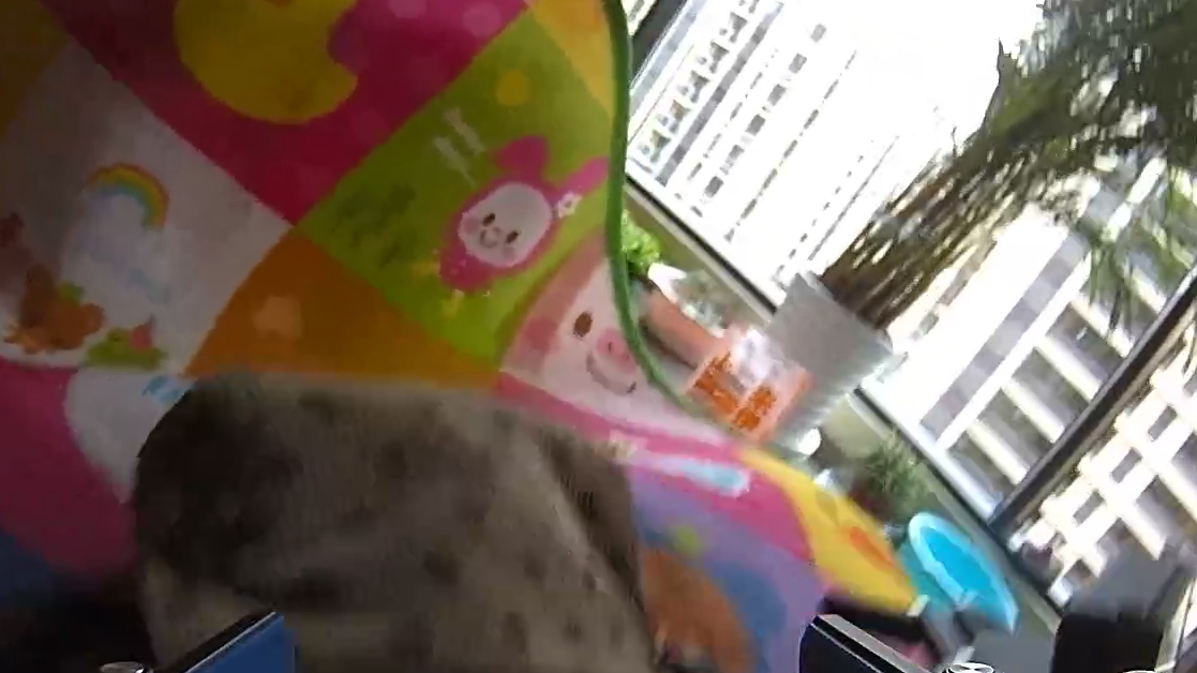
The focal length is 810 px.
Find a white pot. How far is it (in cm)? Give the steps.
Pixel: (811, 327)
Endpoints: (774, 316), (841, 398)
Size in the image = sqrt((841 - 774)^2 + (398 - 316)^2) = 106 px
Physical size ≈ 25.3 cm
Depth = focal length * physical size / size in the image = 810 * 25.3 / 106 = 193.3 cm
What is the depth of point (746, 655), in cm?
34.8
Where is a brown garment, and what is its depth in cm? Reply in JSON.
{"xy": [443, 550], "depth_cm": 19.1}
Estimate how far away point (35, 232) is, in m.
0.387
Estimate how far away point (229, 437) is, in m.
0.187
